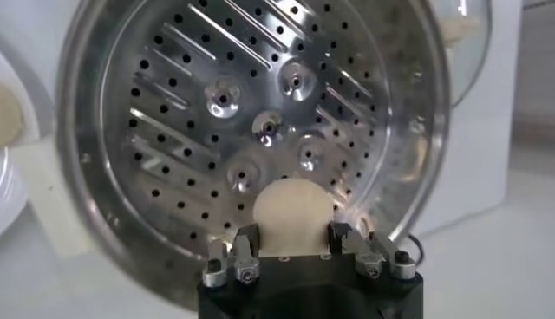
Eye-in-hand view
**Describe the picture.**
A black gripper holds a pale, rounded, bun-like item over a round metal steamer pan full of holes.

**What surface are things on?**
They are on a white surface.

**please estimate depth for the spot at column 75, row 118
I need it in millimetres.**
179 mm.

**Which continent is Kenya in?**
Kenya is in Africa.

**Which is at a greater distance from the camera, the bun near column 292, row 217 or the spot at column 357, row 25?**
The spot at column 357, row 25.

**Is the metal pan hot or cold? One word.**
Unknown

